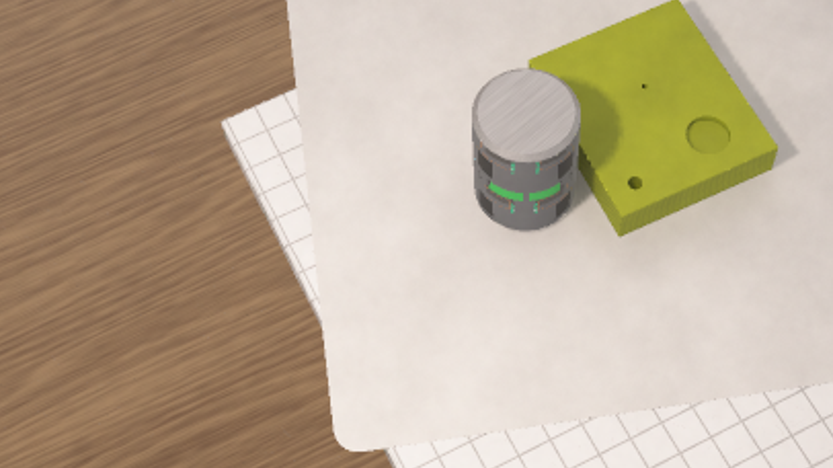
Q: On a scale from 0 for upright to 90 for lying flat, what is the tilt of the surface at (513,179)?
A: 0°
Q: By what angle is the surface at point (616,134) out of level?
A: 0°
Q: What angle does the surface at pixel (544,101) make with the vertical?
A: 90°
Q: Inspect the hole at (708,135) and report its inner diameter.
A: 3 cm
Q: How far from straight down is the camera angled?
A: 27°
